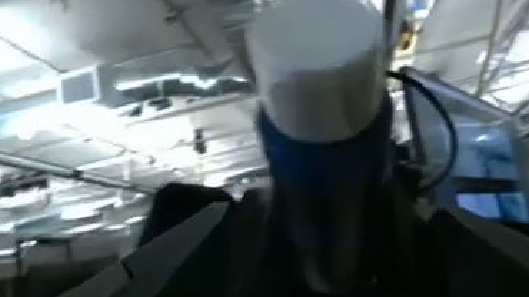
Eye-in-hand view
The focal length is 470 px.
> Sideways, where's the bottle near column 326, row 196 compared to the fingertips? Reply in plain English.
The side offset from the fingertips to the bottle near column 326, row 196 works out to 2 millimeters to the left.
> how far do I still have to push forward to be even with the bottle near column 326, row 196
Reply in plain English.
Along the gripper's pointing direction, the bottle near column 326, row 196 lies ahead of the fingertips by 7 millimeters.
